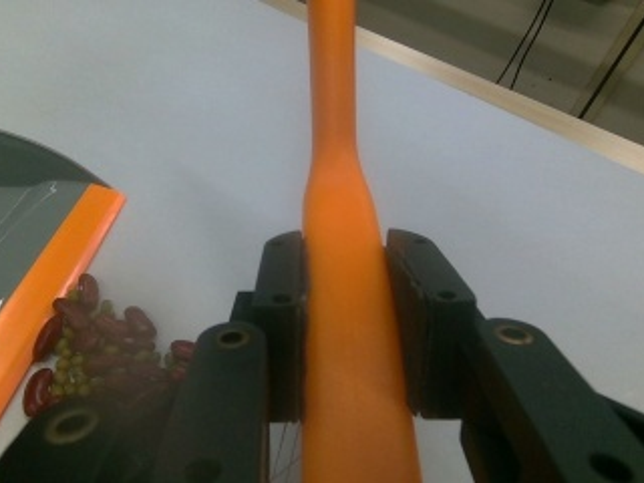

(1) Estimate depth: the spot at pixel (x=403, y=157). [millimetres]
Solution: 274 mm
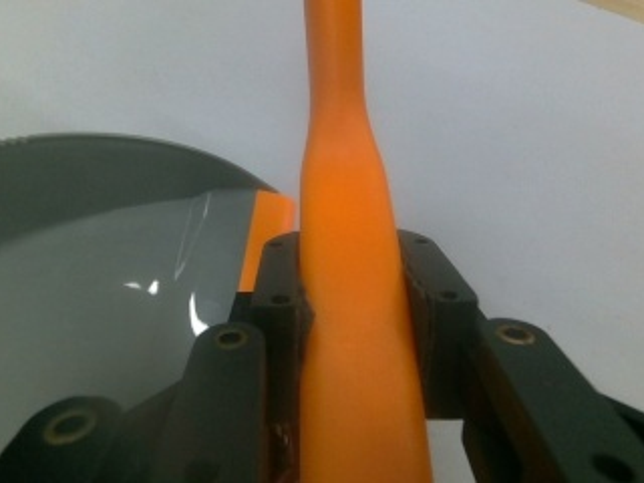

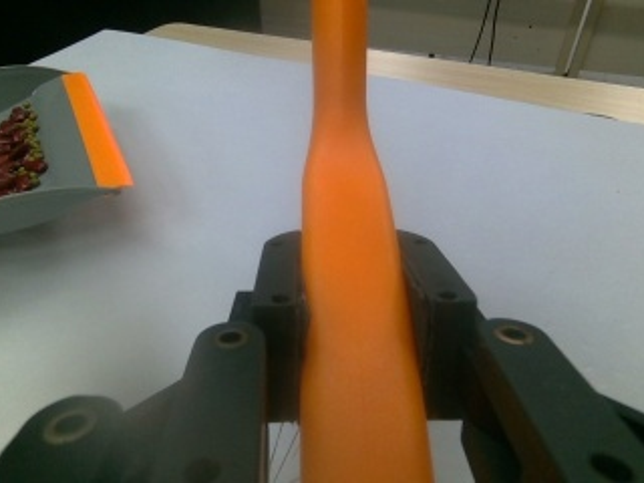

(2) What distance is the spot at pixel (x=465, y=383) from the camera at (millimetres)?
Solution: 77 mm
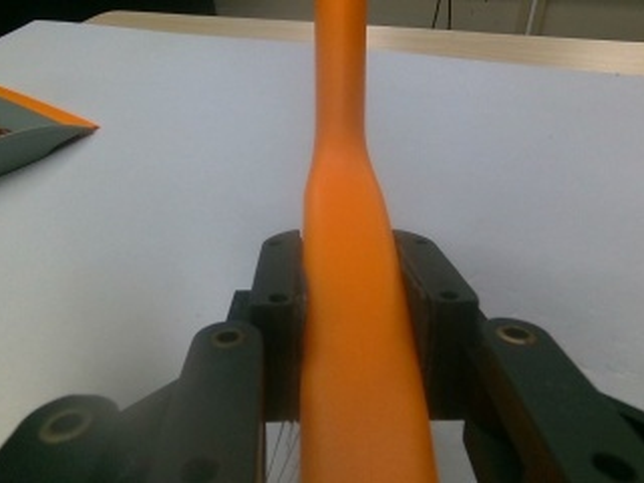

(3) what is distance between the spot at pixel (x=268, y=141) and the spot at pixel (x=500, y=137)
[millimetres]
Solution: 131 mm
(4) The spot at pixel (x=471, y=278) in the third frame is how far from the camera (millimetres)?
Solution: 211 mm
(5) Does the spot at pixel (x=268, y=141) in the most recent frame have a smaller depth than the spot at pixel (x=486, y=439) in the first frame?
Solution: no
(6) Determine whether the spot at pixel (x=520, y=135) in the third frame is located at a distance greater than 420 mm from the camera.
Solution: no
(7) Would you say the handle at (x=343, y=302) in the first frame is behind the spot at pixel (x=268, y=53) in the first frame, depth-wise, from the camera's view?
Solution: no
